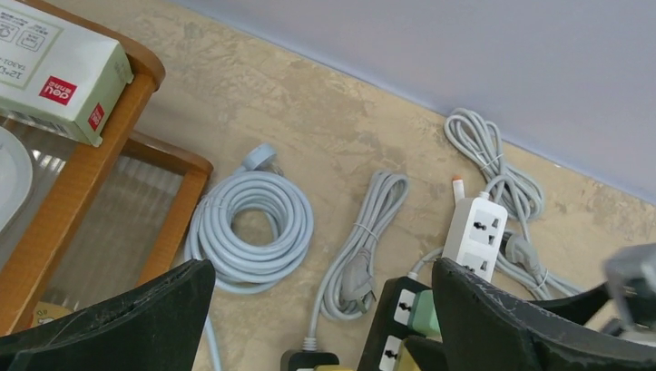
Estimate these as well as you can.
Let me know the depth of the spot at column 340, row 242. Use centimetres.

Approximately 42.8 cm.

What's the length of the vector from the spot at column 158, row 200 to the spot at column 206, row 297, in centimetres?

Approximately 27.0 cm.

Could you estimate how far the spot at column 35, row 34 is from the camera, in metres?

Approximately 0.212 m.

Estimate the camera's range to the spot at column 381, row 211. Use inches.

Approximately 17.1 in.

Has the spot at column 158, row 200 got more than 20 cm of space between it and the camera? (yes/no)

Yes.

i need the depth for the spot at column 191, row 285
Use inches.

Approximately 5.0 in.

